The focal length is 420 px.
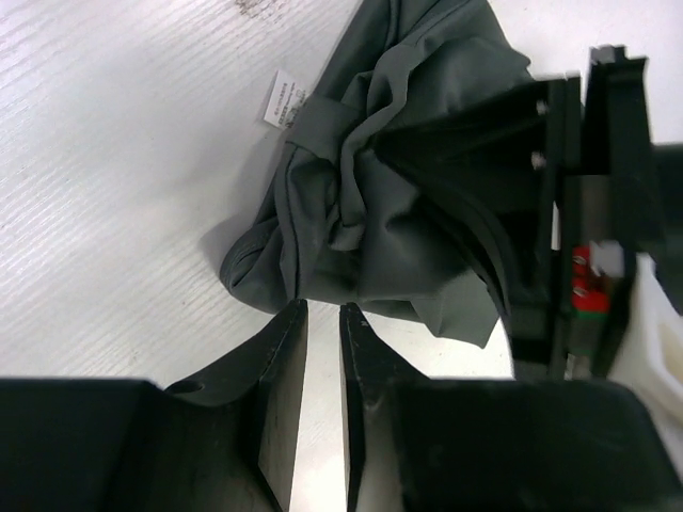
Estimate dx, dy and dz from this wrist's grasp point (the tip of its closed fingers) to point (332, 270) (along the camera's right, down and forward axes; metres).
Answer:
(0.003, -0.013, 0.075)

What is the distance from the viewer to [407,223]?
0.614ft

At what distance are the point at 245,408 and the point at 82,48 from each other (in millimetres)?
156

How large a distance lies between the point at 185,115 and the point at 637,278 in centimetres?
16.9

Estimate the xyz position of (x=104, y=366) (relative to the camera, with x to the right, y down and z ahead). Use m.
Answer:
(-0.107, 0.047, 0.189)

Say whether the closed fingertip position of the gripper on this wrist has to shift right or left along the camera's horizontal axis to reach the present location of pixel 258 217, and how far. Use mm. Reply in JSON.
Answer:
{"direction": "left", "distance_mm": 33}

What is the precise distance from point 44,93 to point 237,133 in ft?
0.238

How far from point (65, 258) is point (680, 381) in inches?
8.04

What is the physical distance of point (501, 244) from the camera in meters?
0.134

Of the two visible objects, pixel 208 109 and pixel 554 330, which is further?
pixel 208 109

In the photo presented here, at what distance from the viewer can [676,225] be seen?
0.108m

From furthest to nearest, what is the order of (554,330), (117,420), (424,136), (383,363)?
(424,136) > (554,330) > (383,363) > (117,420)

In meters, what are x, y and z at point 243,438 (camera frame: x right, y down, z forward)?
(-0.012, 0.023, 0.055)

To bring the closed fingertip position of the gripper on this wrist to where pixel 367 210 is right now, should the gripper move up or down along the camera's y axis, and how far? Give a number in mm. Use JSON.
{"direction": "up", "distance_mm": 42}

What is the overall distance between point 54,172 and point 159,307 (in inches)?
2.81

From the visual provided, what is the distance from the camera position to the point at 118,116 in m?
0.162

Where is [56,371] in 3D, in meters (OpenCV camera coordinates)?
(-0.122, 0.047, 0.179)

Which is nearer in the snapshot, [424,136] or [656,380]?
[656,380]

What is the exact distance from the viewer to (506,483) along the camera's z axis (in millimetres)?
29

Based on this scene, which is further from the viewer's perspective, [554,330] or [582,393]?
[554,330]

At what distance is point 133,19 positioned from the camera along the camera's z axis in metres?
0.154

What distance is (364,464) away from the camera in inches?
2.25

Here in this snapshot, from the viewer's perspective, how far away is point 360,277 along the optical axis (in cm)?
20.8

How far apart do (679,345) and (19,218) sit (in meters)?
0.211

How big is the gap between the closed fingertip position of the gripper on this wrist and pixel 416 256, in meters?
0.057

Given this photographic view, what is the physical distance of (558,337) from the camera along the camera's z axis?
0.393 feet

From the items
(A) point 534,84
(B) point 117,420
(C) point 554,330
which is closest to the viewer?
(B) point 117,420
